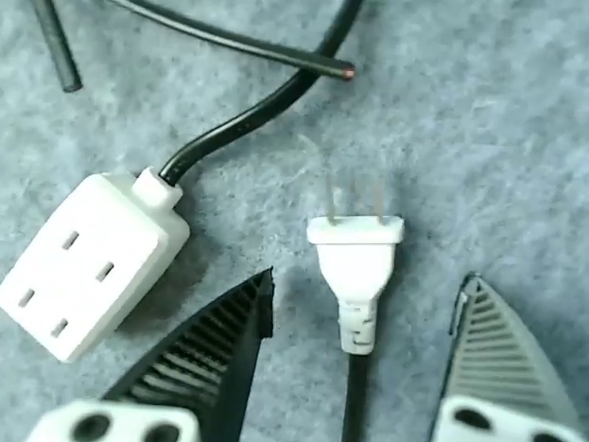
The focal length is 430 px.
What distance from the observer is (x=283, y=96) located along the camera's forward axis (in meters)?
0.107

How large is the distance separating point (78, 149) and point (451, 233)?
0.370 feet

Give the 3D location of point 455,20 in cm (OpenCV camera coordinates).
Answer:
(4.0, -5.0, 10.7)

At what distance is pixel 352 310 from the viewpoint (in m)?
0.121

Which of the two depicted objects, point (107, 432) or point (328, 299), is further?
point (328, 299)

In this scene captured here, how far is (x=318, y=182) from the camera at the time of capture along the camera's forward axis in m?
0.122

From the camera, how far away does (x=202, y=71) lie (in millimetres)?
119

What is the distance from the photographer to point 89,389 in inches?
5.92

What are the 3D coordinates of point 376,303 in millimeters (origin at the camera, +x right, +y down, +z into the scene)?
(24, 24, 122)

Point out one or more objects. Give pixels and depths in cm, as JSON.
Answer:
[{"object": "white two-prong plug", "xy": [355, 251], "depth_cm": 11.6}, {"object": "white outlet block", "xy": [88, 266], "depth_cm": 12.3}]

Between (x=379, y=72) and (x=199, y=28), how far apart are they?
0.154 ft

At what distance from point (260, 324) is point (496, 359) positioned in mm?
59

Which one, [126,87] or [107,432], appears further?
[126,87]

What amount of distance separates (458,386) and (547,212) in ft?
0.186

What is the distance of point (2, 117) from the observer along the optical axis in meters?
0.131

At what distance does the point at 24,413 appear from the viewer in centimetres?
15.8

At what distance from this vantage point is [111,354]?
0.146m
